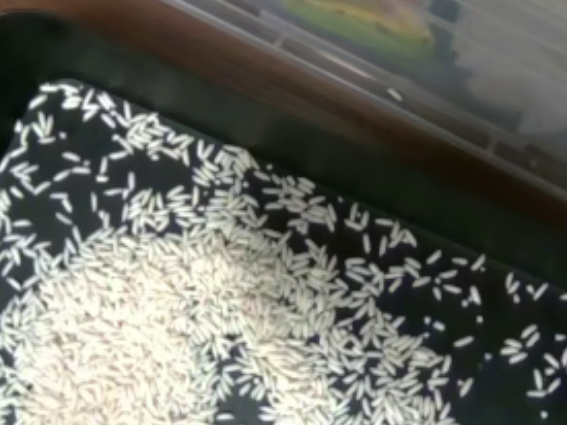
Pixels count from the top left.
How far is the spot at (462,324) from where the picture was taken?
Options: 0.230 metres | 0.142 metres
0.230 metres
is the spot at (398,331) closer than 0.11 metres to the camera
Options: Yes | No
No
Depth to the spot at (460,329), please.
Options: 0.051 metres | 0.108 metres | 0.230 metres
0.230 metres
